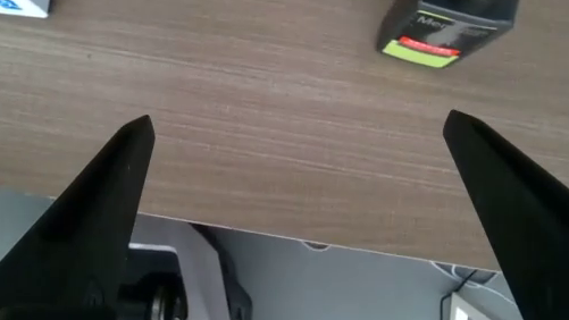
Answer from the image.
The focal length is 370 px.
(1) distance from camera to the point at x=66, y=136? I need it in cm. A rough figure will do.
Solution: Around 32 cm.
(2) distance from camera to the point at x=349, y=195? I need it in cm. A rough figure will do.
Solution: Around 34 cm.
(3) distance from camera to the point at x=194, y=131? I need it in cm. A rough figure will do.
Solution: Around 33 cm.
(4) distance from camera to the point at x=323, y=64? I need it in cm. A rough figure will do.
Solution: Around 34 cm.
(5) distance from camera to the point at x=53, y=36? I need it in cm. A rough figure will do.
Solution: Around 33 cm.
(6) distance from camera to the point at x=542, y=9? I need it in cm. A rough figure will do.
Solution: Around 36 cm.
